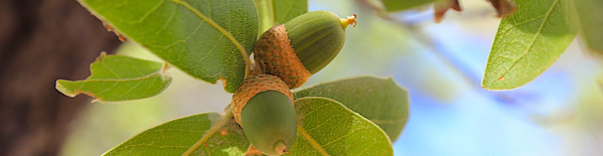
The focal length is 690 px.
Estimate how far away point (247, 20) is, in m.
0.134
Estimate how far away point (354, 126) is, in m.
0.138
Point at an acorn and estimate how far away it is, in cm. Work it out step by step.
Position in the image: (301, 46)
Endpoints: (254, 70), (355, 18)
Span in pixels = sqrt((355 - 254)**2 + (70 - 18)**2) = 114 px
Actual span ~ 2.3 cm
Depth = focal length * actual span / span in pixels = 690 * 2.3 / 114 = 13.9 cm
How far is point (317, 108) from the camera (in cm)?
14.2
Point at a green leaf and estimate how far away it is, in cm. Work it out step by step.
Position in the image: (368, 100)
Endpoints: (293, 93), (407, 112)
Span in pixels = sqrt((407 - 293)**2 + (112 - 93)**2) = 116 px
Actual span ~ 2.9 cm
Depth = focal length * actual span / span in pixels = 690 * 2.9 / 116 = 17.2 cm
